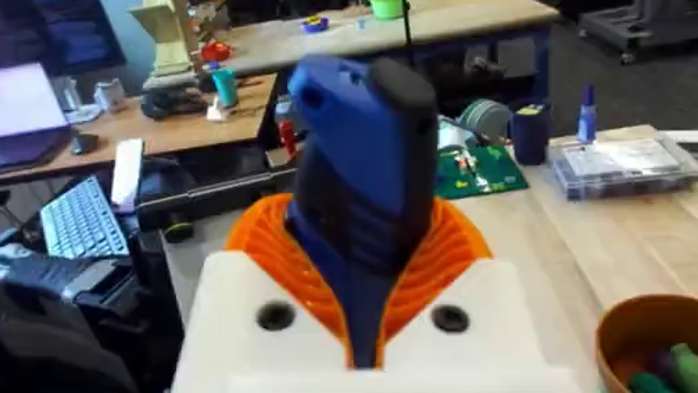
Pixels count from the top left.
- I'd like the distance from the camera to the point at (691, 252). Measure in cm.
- approx. 64.5 cm
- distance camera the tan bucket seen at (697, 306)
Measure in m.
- approx. 0.461 m
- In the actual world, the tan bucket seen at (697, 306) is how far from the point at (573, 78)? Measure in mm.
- approx. 3146 mm
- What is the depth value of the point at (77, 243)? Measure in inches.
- approx. 35.3 in
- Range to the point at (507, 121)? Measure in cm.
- approx. 125.0 cm
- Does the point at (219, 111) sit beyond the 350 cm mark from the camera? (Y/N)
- N
